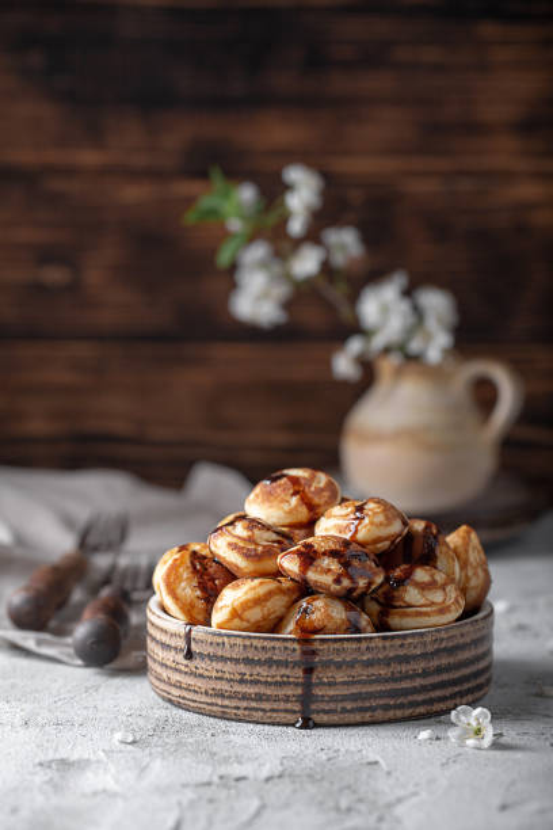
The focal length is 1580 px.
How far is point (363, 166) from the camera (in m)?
1.223
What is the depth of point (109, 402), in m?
1.254
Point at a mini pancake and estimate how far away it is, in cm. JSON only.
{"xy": [332, 566], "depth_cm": 63.7}
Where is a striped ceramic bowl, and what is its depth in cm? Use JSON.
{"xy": [319, 670], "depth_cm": 63.8}
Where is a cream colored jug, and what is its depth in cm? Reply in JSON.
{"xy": [427, 433], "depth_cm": 103.2}
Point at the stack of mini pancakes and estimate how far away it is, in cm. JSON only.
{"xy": [321, 566], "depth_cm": 63.7}
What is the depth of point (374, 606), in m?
0.657
